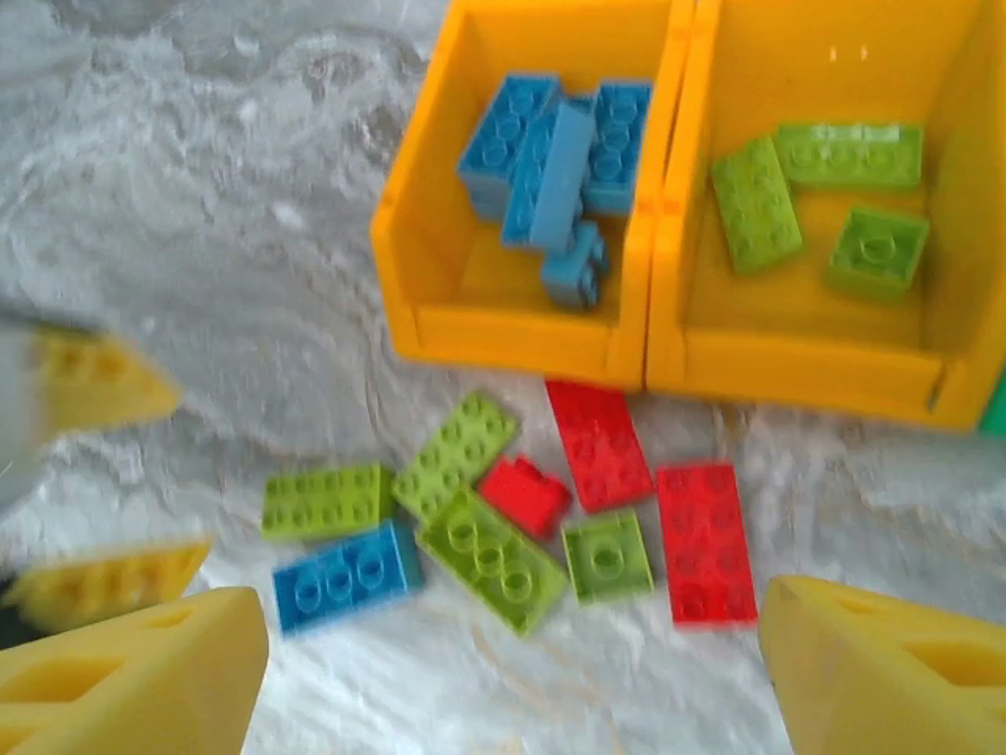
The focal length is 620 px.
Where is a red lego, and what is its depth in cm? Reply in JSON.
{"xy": [697, 494], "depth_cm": 25.1}
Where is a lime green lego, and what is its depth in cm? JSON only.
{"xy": [511, 574], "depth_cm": 25.7}
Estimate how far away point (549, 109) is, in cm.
30.7
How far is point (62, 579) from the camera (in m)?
0.168
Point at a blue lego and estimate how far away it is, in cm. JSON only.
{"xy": [368, 570], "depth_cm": 27.6}
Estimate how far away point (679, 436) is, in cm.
27.9
